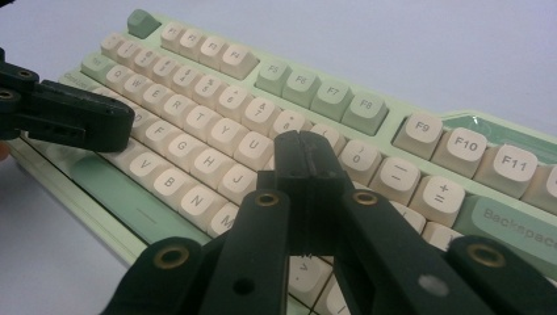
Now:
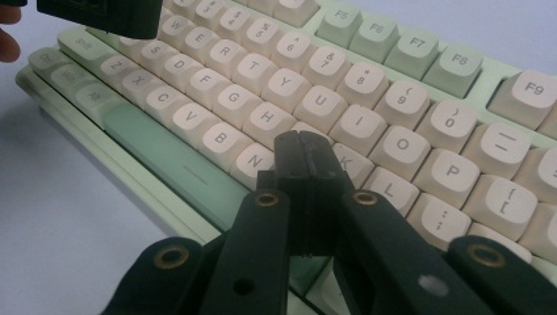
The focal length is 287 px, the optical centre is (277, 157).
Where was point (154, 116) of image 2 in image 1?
[115, 164]
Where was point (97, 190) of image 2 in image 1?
[67, 233]
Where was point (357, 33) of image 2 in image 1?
[286, 84]
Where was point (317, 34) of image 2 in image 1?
[256, 86]
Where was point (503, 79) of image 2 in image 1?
[405, 117]
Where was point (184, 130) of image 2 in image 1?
[139, 177]
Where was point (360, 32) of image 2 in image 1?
[288, 83]
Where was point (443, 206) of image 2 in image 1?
hidden
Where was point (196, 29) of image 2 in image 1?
[152, 86]
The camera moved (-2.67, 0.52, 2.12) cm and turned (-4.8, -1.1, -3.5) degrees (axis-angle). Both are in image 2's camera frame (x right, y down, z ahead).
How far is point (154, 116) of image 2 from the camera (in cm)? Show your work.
Match in image 1: (115, 164)
Lens distortion: small
With the camera's turn undone = (115, 164) rotated by (4.8, 1.1, 3.5) degrees = (122, 130)
Shift in x = 122 − 154 = -32 px
Pixels from centre = 122 − 277 = -155 px
Depth = (focal length × move right − pixels from centre × move ahead) / shift = (287 × (-2.67) − (-155) × 2.12) / (-32) = (-766.29 − (-328.6)) / (-32) = -437.69 / (-32) = 13.7 cm
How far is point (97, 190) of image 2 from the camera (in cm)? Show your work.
Match in image 1: (67, 233)
Lens distortion: small
With the camera's turn undone = (67, 233) rotated by (4.8, 1.1, 3.5) degrees = (75, 195)
Shift in x = 75 − 97 = -22 px
Pixels from centre = 75 − 277 = -202 px
Depth = (focal length × move right − pixels from centre × move ahead) / shift = (287 × (-2.67) − (-202) × 2.12) / (-22) = (-766.29 − (-428.24)) / (-22) = -338.05 / (-22) = 15.4 cm
